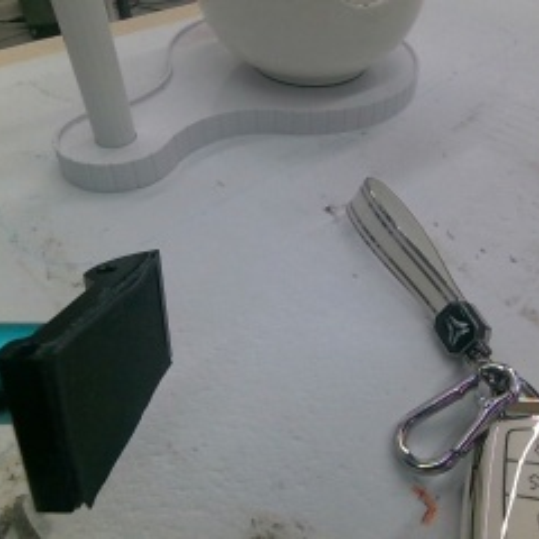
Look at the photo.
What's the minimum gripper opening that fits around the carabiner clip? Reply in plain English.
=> Around 1.9 cm across.
